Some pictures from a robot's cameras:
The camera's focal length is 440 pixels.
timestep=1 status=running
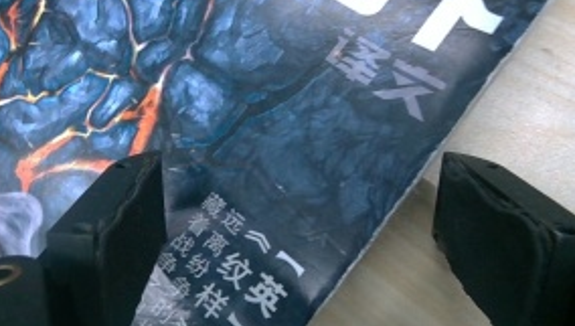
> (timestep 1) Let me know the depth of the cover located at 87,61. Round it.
Approximately 12 cm.
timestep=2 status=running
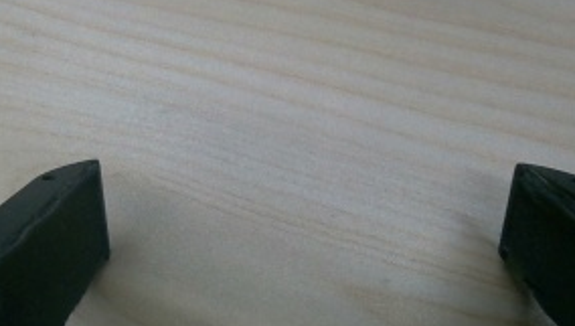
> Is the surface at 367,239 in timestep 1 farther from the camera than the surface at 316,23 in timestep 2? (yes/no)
No.
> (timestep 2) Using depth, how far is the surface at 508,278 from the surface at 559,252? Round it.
Approximately 3 cm.
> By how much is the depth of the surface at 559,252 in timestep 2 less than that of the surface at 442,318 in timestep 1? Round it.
4 cm.
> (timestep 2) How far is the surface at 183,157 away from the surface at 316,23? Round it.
Approximately 6 cm.
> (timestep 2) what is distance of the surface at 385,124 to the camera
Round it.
Approximately 12 cm.
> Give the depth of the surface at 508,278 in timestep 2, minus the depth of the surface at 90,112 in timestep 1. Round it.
-2 cm.
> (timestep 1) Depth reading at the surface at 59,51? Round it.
Approximately 13 cm.
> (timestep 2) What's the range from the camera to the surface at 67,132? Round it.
Approximately 11 cm.
